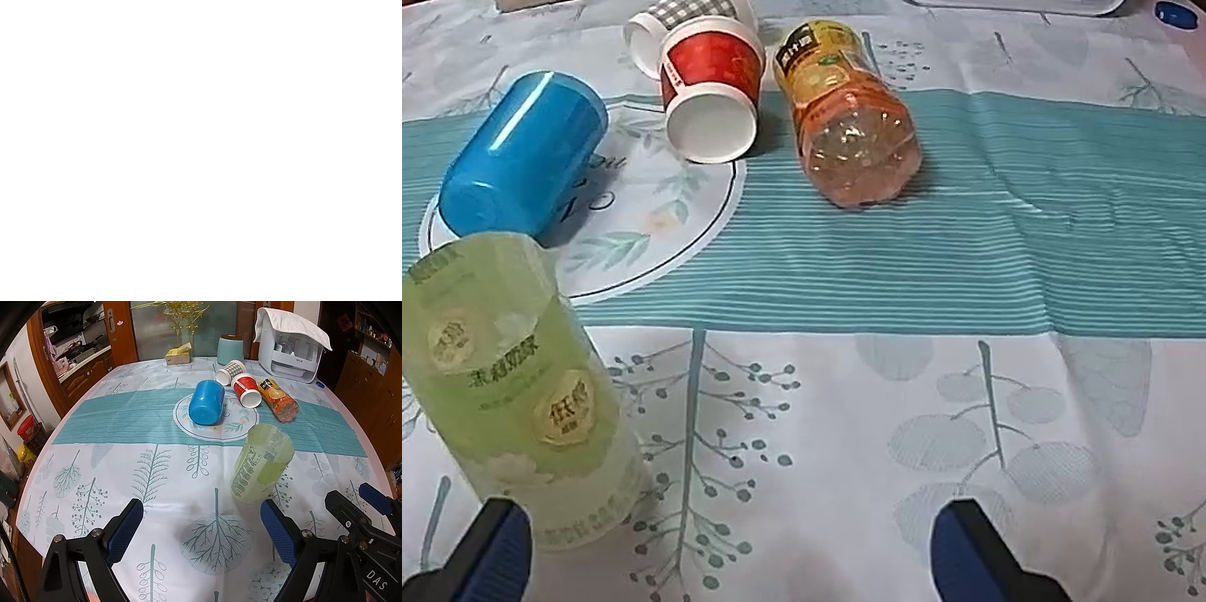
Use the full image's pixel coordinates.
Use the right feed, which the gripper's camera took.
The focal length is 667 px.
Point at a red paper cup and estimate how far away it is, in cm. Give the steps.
Position in the image: (711, 86)
Edges: (661, 90), (758, 90)
Size in pixels = 758 - 661 = 97 px
Physical size ≈ 5.6 cm
Depth = focal length * physical size / size in pixels = 667 * 5.6 / 97 = 38.5 cm
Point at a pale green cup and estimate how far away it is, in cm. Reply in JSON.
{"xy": [515, 393], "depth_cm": 17.5}
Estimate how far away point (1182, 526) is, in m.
0.210
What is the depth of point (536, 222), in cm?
33.7
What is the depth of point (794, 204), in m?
0.360
